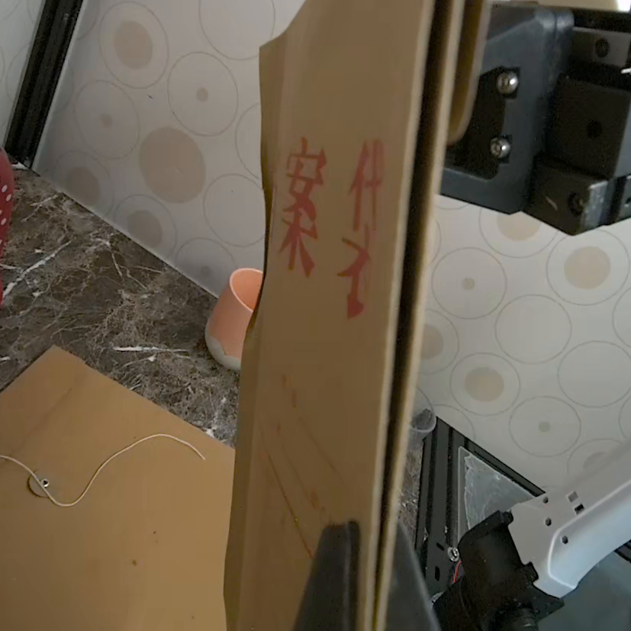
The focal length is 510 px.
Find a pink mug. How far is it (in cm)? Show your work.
Pixel: (226, 324)
Endpoints: (219, 361), (243, 268)
Apparent span = sqrt((243 - 219)**2 + (361 - 268)**2) = 96 px
True span ~ 11.1 cm
Distance from the camera = focal length * true span / apparent span = 510 * 11.1 / 96 = 59.0 cm
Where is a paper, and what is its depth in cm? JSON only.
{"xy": [69, 597], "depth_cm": 37.7}
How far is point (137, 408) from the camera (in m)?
0.523
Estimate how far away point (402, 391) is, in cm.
6.9
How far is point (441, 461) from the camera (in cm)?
73.5
